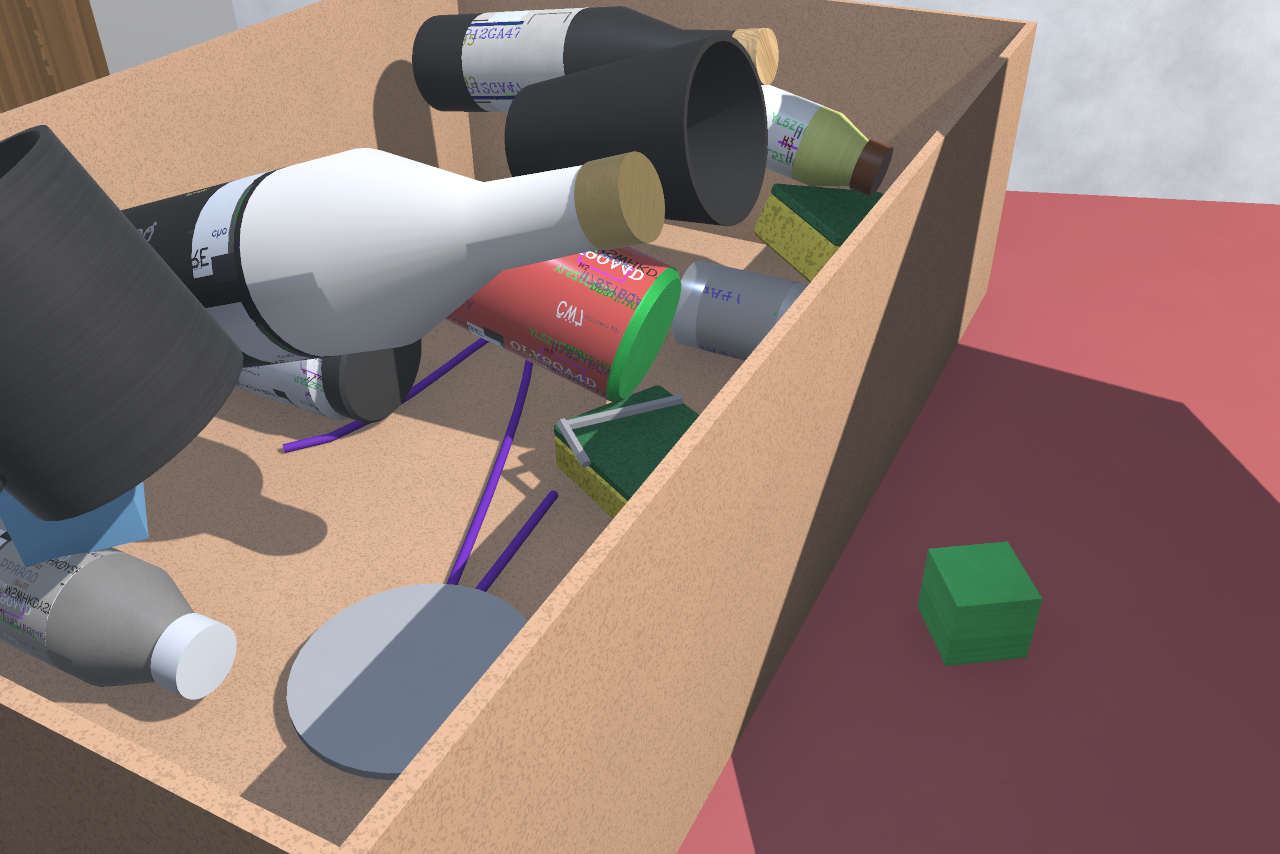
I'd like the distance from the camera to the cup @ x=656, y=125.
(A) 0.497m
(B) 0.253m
(A) 0.497m
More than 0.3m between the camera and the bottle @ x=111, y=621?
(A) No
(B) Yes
(B) Yes
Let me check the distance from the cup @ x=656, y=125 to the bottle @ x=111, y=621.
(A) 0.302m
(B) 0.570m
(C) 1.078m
(A) 0.302m
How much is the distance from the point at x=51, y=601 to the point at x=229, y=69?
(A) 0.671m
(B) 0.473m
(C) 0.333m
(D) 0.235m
(C) 0.333m
